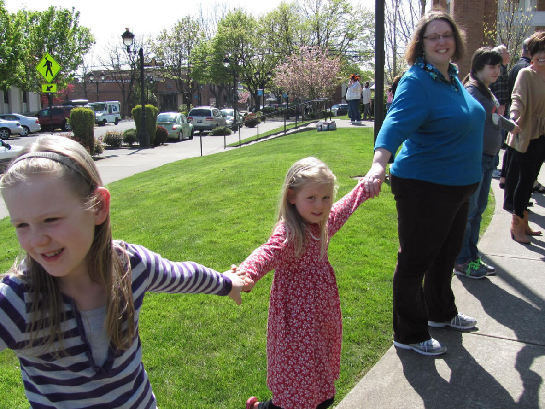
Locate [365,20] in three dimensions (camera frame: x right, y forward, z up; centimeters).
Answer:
(1107, 5568, 2201)

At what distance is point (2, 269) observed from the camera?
217 inches

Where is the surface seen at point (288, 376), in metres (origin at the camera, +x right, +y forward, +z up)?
(0.07, 2.19, -0.81)

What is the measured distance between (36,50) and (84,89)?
23400 mm

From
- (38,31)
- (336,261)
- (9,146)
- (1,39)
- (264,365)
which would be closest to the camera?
(264,365)

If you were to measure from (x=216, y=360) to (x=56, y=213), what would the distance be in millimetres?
2055

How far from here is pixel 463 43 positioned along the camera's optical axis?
2924 mm

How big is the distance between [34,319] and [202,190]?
7112 millimetres

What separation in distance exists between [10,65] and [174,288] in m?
40.1

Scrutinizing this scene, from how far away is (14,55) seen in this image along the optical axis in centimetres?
3526

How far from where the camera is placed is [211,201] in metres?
7.47

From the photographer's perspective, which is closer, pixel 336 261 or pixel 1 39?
pixel 336 261

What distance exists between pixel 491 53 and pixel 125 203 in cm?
667

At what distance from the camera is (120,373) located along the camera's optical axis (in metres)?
1.51

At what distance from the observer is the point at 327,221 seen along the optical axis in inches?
94.3

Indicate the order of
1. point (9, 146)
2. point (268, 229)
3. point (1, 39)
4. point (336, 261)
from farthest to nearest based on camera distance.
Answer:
point (1, 39)
point (9, 146)
point (268, 229)
point (336, 261)

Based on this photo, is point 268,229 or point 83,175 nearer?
point 83,175

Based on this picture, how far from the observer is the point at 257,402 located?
2.45m

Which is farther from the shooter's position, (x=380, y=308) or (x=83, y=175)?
(x=380, y=308)

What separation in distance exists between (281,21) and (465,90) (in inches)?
2200

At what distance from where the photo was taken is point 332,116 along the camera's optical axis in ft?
119

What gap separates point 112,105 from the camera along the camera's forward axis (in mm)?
43685

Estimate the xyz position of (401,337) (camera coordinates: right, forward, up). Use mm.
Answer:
(869, 3146, -899)
